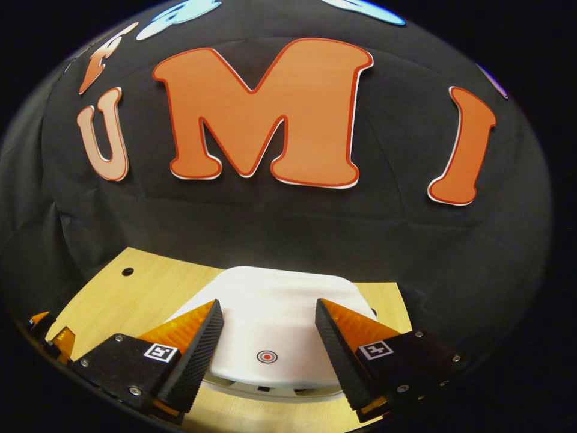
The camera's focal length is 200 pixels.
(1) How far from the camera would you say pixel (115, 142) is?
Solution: 26.6 cm
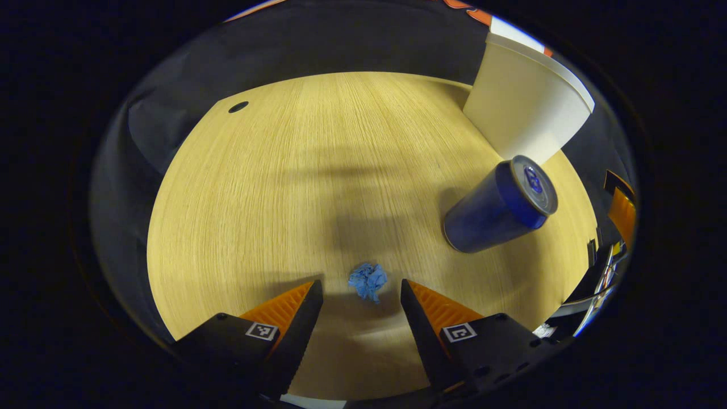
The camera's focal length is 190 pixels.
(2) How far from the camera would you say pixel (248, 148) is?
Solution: 20.6 cm
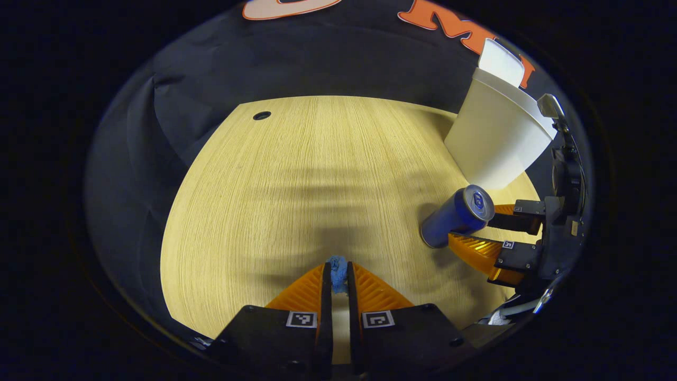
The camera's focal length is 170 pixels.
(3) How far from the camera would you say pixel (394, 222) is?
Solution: 24.1 cm
